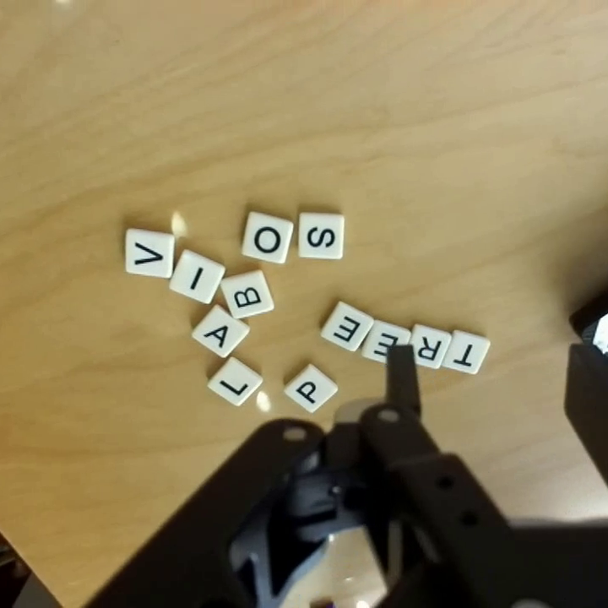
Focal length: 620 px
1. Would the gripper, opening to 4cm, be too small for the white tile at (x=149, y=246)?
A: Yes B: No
B: No
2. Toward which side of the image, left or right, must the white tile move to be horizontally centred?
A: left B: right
B: right
